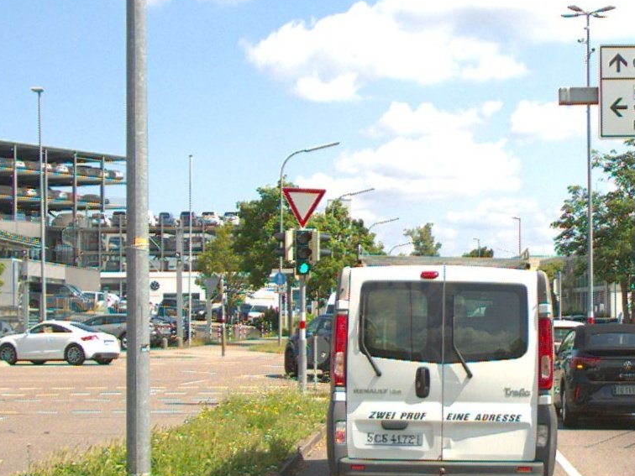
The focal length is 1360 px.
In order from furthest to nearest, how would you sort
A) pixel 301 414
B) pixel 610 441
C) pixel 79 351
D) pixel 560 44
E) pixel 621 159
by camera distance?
pixel 621 159 > pixel 79 351 > pixel 560 44 > pixel 301 414 > pixel 610 441

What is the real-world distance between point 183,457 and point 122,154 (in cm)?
280

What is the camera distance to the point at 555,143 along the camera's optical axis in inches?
1039

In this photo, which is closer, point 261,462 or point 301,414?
point 261,462

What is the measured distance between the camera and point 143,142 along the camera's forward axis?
11.2 metres

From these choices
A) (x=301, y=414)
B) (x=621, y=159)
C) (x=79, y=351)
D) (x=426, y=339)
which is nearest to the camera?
(x=426, y=339)

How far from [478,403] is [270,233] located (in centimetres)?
5712

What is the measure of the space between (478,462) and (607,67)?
56.3 ft

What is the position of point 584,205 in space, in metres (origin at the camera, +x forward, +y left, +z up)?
(68.45, -13.60, 1.64)

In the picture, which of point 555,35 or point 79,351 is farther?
point 79,351

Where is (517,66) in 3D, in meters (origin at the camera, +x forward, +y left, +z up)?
(26.46, -3.91, 3.20)

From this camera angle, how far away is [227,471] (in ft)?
38.1

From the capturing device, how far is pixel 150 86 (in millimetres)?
11271

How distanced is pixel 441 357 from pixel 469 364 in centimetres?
22

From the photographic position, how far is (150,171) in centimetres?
1140

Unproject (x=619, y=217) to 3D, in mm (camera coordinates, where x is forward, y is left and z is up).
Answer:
(67780, -15275, 999)

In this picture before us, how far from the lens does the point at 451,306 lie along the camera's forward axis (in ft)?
34.5

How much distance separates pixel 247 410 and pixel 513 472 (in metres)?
10.6

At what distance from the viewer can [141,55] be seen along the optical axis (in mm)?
11227

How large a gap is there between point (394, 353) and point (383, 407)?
402 mm

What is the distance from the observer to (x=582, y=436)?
18.5 meters

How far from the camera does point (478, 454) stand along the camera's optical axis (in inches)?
407

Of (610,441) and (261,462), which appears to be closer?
(261,462)
